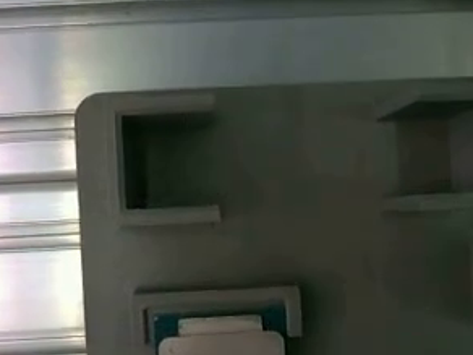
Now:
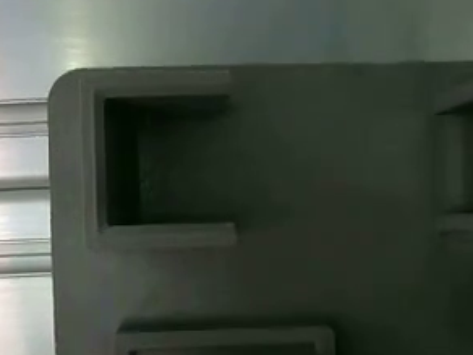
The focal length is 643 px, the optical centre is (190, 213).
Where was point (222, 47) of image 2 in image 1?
[204, 69]
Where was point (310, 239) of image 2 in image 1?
[273, 218]
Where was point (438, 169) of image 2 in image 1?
[373, 163]
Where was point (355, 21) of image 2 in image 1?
[308, 48]
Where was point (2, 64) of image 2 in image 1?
[31, 84]
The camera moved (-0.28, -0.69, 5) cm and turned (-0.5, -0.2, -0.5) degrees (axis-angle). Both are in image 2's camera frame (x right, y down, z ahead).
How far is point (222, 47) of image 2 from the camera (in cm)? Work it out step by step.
In image 1: (204, 69)
Lens distortion: small
With the camera's turn undone = (204, 69) rotated by (0.5, 0.2, 0.5) degrees = (208, 63)
Shift in y = 63 − 47 = 16 px
Pixels from centre = 63 − 213 = -150 px
Depth = (focal length × move down − pixels from centre × move ahead) ÷ shift = (643 × (-0.69) − (-150) × 5) ÷ 16 = (-443.67 − (-750)) ÷ 16 = 306.33 ÷ 16 = 19.1 cm
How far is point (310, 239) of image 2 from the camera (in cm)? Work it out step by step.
In image 1: (273, 218)
Lens distortion: small
With the camera's turn undone = (273, 218) rotated by (0.5, 0.2, 0.5) degrees = (275, 213)
Shift in x = 275 − 310 = -35 px
Pixels from centre = 275 − 190 = 85 px
Depth = (focal length × move right − pixels from centre × move ahead) ÷ shift = (643 × (-0.28) − 85 × 5) ÷ (-35) = (-180.04 − 425) ÷ (-35) = -605.04 ÷ (-35) = 17.3 cm
